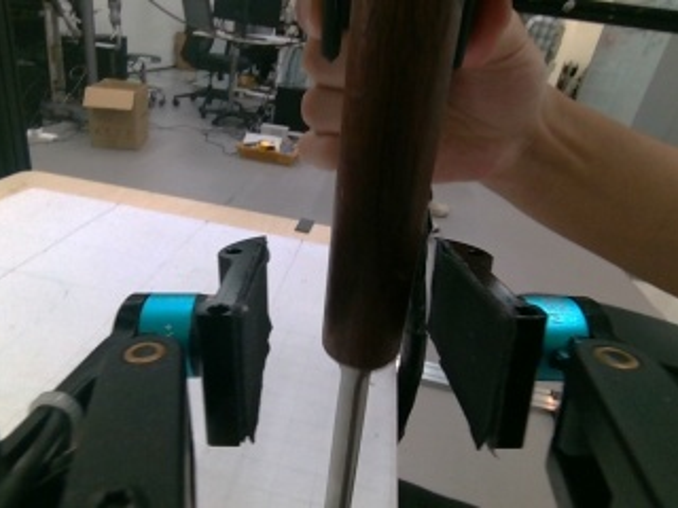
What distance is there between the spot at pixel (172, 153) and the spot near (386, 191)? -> 311.5 cm.
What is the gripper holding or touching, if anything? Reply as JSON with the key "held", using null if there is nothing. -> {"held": null}
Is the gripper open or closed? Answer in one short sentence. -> The gripper is open.
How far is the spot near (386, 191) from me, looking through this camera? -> 8.6 cm.
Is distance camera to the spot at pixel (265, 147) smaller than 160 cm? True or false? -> False.
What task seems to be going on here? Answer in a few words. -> Handing a wooden-handled tool to the gripper
